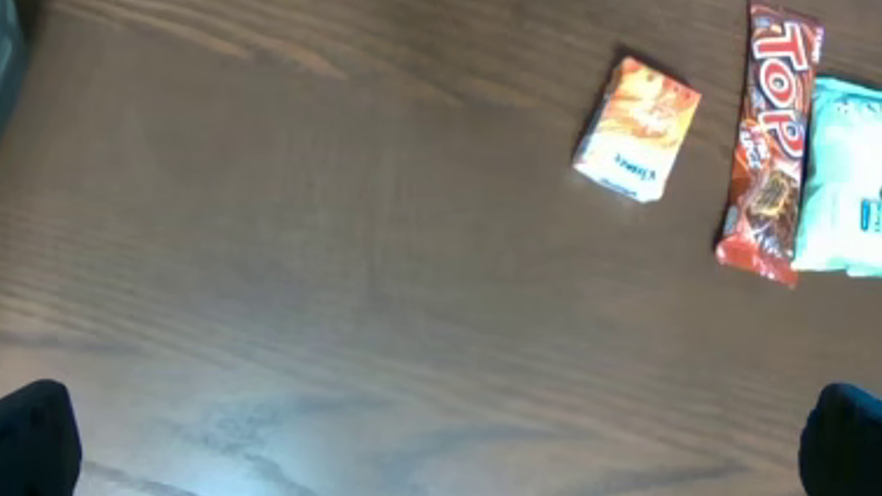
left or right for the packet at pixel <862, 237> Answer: Pretty sure it's right.
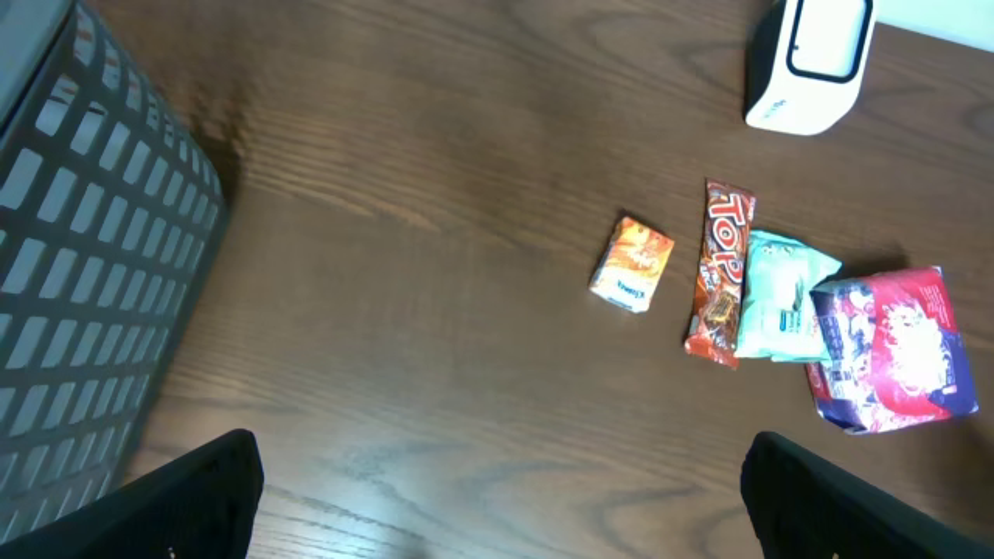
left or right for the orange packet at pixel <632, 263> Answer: Pretty sure it's right.
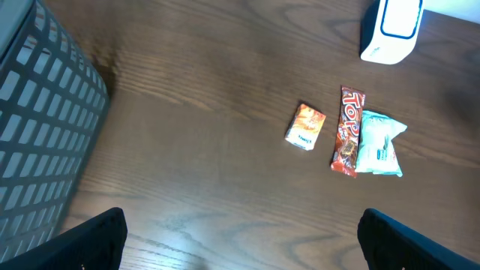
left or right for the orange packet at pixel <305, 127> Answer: Pretty sure it's right.
